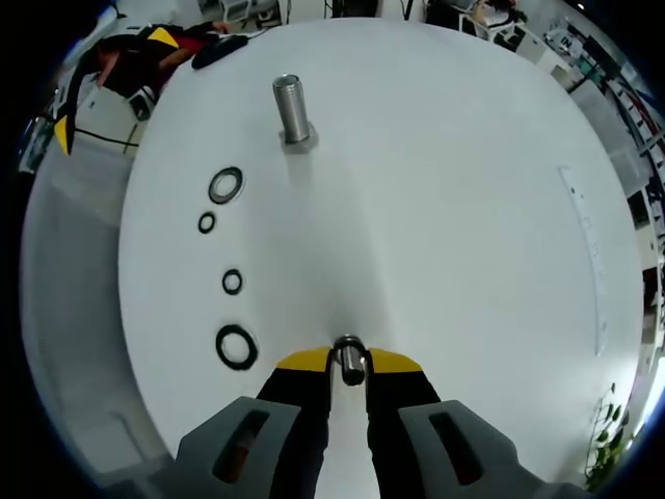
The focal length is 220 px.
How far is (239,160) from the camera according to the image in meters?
0.166

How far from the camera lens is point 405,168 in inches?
6.41

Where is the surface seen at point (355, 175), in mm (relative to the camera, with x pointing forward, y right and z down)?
(161, 12, -61)

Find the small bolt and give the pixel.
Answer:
[348, 359]

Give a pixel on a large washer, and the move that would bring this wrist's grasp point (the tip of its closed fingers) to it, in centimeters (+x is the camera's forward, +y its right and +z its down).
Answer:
(236,346), offset (0.8, -7.7, 0.3)

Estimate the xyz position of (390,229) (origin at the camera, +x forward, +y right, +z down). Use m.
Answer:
(0.152, 0.035, -0.018)

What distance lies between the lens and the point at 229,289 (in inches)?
5.62

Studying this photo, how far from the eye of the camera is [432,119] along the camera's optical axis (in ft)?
0.583

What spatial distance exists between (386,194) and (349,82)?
150mm

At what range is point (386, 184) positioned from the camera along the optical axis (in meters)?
0.160

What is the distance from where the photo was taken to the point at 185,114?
18.7cm

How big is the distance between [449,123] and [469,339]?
203 millimetres

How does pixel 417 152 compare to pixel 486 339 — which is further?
pixel 417 152

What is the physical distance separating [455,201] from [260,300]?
0.166 meters

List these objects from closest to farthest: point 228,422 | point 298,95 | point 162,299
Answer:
point 228,422 < point 298,95 < point 162,299

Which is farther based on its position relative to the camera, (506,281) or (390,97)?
(390,97)

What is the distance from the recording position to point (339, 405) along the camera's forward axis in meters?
0.126

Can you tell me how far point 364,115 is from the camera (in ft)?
0.578

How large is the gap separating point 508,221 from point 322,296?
0.172 metres
